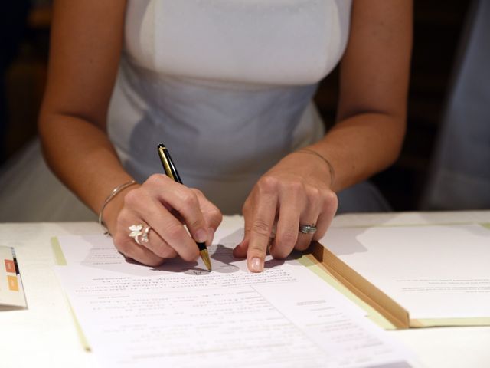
The silver bracelet at [110, 198] is how far from the camera? (Unit: m) Use a full sentence.
The range from the camera to the silver bracelet at [110, 198] is 1.150 m.
distance camera the pen at [176, 177]
(Unit: m) Use a full sentence.
The distance from the camera to the pen at [176, 177] is 1.099 m.
How far off is the spot at pixel [400, 71] from whoever took this picture? (Unit: m) Use a full sentence.
The camera sees the spot at pixel [400, 71] at a depth of 1.366 m.
How much distance separates the camera from the spot at pixel [153, 304]? (Unit: m) Use a full sentence.
The camera sees the spot at pixel [153, 304] at a depth of 0.970 m.
Please compute the straight-line distance between the silver bracelet at [110, 198] and the pen at [176, 177]. (Unit: m) Use a full sentence.
In the real scene, the silver bracelet at [110, 198] and the pen at [176, 177] are separated by 0.087 m, point to point.
